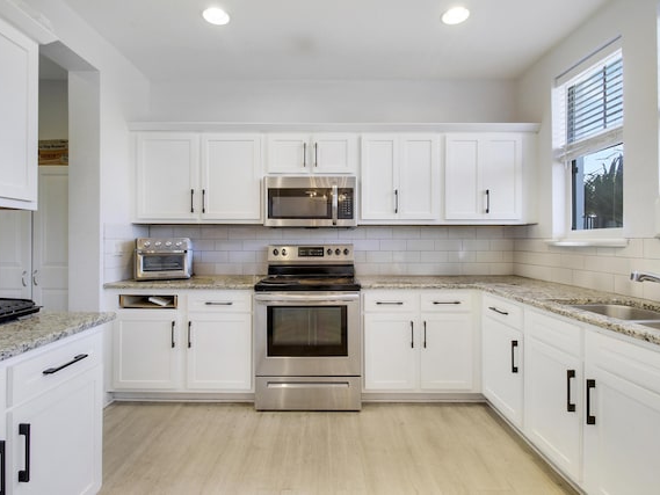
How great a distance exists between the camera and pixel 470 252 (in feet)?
11.1

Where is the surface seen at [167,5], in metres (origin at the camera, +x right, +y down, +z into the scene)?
(-1.02, -1.52, 2.21)

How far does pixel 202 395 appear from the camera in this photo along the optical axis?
8.94 feet

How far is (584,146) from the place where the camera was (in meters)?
2.59

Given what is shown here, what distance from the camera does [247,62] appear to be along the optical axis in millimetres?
2964

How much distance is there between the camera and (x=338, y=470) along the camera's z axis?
6.44 ft

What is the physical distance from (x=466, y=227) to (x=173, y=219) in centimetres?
263

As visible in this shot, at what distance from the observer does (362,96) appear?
3.32 metres

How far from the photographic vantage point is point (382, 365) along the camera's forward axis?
2.73 metres

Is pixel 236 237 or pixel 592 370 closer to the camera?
pixel 592 370

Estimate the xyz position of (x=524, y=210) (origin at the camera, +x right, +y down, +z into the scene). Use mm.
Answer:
(1643, -313, 3075)

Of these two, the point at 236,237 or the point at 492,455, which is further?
the point at 236,237

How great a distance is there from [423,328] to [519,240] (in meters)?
1.35

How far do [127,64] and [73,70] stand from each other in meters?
0.50

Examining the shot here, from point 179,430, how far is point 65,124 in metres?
2.86

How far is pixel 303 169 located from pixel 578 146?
205 centimetres

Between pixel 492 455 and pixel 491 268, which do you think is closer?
pixel 492 455

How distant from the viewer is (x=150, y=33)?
2519 millimetres

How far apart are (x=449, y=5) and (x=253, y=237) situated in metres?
2.29

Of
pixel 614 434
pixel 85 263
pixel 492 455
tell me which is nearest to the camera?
pixel 614 434

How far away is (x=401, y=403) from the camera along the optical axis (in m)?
2.77

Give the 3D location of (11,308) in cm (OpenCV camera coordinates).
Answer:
(-128, 25, 139)

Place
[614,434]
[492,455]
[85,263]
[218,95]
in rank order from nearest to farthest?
[614,434] → [492,455] → [85,263] → [218,95]
